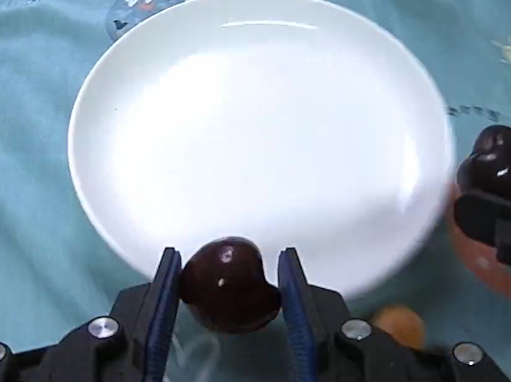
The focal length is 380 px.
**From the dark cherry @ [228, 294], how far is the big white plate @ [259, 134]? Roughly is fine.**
Around 163 millimetres, point to point.

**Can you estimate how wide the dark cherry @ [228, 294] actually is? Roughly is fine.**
My estimate is 26 millimetres.

